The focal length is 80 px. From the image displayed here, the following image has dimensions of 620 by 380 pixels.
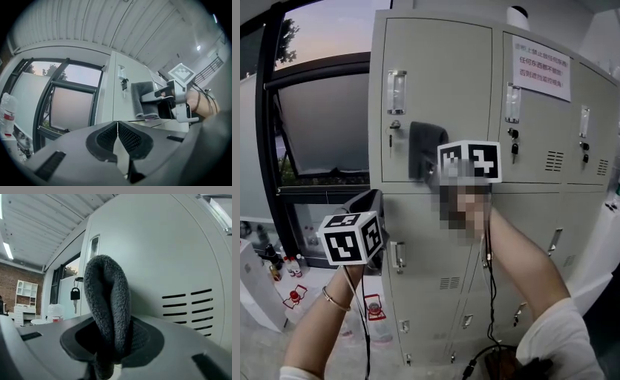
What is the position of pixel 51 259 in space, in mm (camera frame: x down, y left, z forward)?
(-942, 2413, 2162)

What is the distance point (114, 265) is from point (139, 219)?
133mm

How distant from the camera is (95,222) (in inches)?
7.95

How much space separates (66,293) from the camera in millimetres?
1919

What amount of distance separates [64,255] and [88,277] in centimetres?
250.0

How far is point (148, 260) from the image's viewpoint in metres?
0.105

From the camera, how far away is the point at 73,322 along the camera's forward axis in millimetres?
75

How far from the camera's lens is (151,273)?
102 mm

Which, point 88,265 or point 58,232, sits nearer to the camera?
point 88,265

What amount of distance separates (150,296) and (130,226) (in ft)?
0.462

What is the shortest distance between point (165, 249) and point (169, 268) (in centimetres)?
2.9

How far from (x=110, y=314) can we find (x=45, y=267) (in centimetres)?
461.2

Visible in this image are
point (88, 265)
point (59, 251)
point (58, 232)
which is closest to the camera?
point (88, 265)

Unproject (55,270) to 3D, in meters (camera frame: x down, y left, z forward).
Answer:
(-0.641, 2.762, 2.834)

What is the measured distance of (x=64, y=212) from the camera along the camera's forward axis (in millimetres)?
790

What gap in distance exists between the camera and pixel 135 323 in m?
0.078

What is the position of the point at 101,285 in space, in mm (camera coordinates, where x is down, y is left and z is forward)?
(-1, 14, 71)

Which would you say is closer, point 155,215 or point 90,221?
point 155,215

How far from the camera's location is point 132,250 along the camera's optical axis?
0.392ft

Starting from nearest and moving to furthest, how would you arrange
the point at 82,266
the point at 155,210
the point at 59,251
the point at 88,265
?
the point at 88,265, the point at 155,210, the point at 82,266, the point at 59,251

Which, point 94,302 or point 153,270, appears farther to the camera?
point 153,270

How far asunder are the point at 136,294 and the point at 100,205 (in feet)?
4.995

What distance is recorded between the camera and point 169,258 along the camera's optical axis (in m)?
0.088
